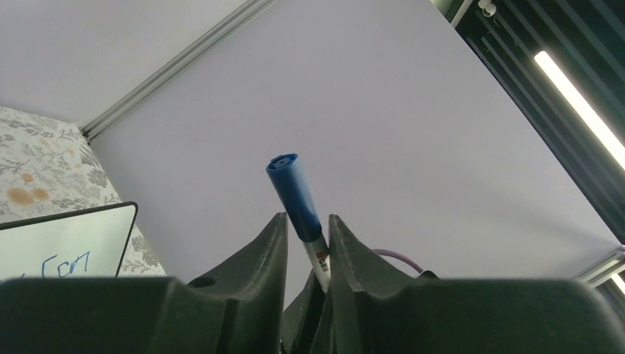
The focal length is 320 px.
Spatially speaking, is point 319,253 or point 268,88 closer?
point 319,253

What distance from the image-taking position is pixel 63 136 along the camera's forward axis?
76.8cm

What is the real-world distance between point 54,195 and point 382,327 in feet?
2.603

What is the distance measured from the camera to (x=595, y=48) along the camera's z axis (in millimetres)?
1833

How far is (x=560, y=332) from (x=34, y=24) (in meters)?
0.809

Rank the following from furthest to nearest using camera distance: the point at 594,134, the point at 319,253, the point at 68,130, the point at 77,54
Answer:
the point at 594,134
the point at 68,130
the point at 77,54
the point at 319,253

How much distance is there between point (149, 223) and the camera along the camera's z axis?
0.868 meters

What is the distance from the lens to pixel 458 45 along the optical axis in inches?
31.19

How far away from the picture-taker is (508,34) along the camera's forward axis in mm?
2272

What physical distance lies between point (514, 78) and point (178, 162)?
2.708 meters

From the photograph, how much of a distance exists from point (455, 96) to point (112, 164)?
94.2cm

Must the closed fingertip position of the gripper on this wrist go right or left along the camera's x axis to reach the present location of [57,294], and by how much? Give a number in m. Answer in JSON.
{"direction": "left", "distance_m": 0.024}

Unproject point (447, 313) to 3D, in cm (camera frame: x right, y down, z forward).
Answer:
(1.3, 1.3, 3.2)

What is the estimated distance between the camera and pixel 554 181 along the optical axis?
756mm

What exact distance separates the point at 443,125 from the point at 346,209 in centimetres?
32.1

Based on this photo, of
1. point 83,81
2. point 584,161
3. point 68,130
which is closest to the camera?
point 83,81

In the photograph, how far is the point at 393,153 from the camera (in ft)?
2.633

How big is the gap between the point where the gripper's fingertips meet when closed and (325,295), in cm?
5.1

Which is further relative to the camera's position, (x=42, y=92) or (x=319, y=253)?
(x=42, y=92)

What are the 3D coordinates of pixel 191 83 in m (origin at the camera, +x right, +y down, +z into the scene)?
(-0.339, -0.267, 0.871)

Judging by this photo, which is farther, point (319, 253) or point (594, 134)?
point (594, 134)

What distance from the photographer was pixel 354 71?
0.822 metres

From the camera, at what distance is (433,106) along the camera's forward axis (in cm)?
79.5

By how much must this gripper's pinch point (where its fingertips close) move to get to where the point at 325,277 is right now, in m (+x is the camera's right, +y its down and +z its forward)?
(0.008, 0.029, 0.006)

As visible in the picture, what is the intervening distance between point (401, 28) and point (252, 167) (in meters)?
0.529

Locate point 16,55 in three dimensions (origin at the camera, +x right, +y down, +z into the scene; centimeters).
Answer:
(-56.3, -23.6, 59.5)

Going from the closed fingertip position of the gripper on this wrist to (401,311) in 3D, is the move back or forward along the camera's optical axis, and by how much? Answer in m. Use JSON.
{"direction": "back", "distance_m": 0.111}
